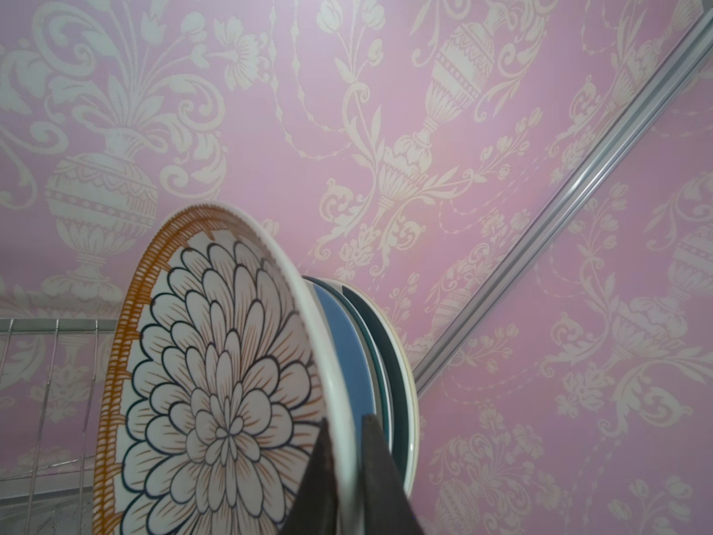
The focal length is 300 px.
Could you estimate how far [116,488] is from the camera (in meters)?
0.174

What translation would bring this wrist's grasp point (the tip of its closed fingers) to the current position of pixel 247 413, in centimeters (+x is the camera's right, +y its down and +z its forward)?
(-4.9, 1.8, 5.0)

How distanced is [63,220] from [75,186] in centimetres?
3.4

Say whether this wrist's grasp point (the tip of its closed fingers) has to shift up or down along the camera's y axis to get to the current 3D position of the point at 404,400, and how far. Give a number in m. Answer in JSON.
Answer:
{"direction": "down", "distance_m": 0.027}

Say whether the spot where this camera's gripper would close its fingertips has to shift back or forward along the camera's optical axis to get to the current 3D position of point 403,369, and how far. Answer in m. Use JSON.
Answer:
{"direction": "forward", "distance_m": 0.098}

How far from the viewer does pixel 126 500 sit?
17.2 centimetres

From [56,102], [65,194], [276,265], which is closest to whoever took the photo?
[276,265]

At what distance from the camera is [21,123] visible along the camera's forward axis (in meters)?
0.220

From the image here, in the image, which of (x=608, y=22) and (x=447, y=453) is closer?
(x=608, y=22)

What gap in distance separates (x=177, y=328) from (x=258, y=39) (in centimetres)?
23.2

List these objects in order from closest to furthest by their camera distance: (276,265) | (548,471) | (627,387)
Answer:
(276,265) → (627,387) → (548,471)

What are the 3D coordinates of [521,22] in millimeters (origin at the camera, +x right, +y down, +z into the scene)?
(187, -261, 342)

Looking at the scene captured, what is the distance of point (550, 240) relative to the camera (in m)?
0.554

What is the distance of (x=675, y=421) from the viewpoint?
16.09 inches

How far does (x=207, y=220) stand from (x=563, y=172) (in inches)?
22.72

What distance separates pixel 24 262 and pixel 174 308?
217mm

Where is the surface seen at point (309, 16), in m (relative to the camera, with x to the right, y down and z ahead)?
(-0.041, -0.207, 0.259)

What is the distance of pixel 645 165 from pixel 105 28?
2.279 feet

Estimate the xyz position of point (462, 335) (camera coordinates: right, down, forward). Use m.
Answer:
(0.218, 0.132, 0.631)

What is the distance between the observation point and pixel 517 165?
0.464 m

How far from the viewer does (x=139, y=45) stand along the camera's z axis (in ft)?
0.736

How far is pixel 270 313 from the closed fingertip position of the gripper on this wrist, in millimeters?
63

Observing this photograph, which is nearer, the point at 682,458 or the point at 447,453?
the point at 682,458

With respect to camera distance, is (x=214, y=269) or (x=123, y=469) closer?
(x=214, y=269)

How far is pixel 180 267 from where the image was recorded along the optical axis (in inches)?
6.64

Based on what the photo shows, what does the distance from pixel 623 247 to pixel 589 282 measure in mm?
68

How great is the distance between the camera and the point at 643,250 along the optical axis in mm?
466
